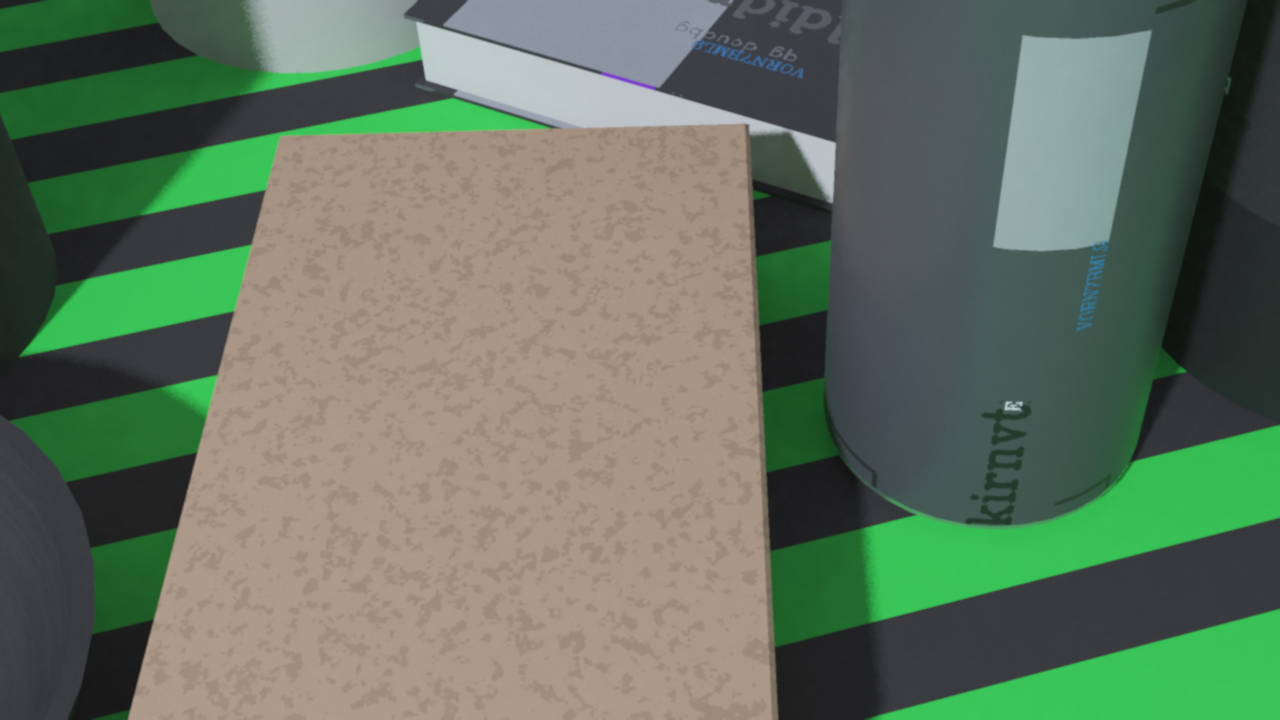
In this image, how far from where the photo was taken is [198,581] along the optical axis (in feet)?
0.778

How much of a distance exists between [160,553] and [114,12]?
0.541ft

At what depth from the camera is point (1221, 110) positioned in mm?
266

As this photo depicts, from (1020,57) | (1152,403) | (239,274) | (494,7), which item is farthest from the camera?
(494,7)

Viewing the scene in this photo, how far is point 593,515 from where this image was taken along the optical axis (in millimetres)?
242

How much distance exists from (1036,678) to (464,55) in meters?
0.179

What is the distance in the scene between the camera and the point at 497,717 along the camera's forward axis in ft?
0.720

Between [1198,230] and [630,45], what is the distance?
121 millimetres

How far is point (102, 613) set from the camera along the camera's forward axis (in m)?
0.274

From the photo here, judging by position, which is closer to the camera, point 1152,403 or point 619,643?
point 619,643

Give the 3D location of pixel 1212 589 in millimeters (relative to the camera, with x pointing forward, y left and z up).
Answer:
(267, -90, -36)

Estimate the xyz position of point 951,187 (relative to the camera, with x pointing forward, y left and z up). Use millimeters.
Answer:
(226, -41, 23)

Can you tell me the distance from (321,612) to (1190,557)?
13.8 cm

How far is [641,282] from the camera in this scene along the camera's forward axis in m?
0.275

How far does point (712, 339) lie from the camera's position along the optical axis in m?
0.266

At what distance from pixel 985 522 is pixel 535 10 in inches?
5.92

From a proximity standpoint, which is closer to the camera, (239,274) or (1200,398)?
(1200,398)

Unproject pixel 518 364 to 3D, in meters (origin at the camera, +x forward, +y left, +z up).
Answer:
(0.264, 0.019, -0.001)

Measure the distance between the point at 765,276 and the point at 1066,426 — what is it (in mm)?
82

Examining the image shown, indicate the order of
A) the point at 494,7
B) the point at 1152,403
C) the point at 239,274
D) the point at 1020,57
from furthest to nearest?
the point at 494,7 → the point at 239,274 → the point at 1152,403 → the point at 1020,57

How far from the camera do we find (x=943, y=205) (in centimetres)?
22.9

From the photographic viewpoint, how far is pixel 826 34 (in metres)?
0.344
